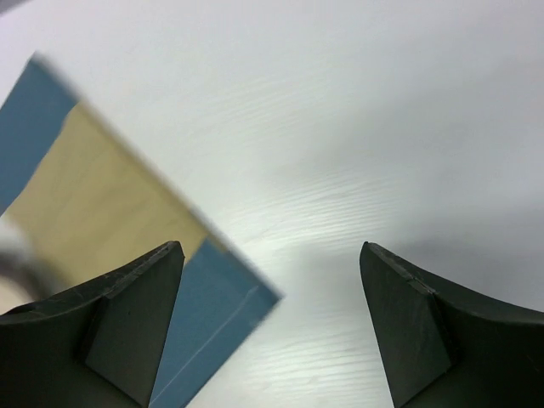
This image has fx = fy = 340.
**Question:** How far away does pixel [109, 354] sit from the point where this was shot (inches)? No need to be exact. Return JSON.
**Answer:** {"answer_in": 3}

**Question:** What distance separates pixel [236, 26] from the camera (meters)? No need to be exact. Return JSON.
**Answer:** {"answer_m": 0.30}

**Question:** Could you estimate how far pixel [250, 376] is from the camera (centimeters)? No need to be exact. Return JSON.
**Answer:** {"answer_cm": 26}

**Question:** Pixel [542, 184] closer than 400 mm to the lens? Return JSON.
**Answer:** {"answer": true}

